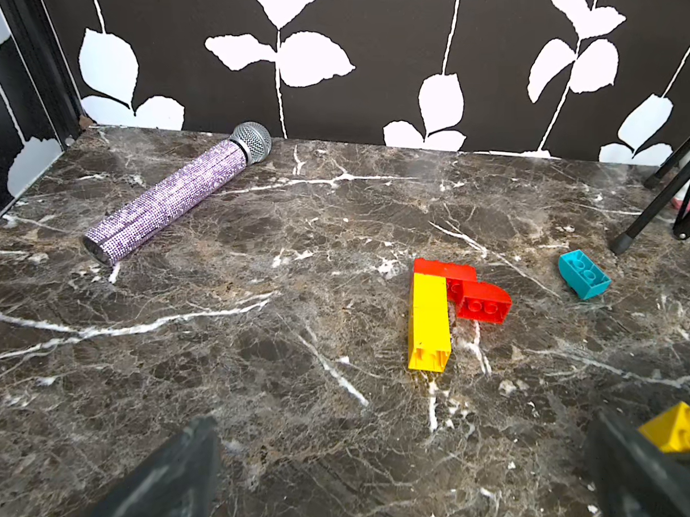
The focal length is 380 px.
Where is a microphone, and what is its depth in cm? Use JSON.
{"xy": [169, 197], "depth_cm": 39.6}
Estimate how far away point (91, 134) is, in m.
0.511
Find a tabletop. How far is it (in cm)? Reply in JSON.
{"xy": [216, 357], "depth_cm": 31.5}
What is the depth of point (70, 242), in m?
0.377
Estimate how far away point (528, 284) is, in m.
0.430
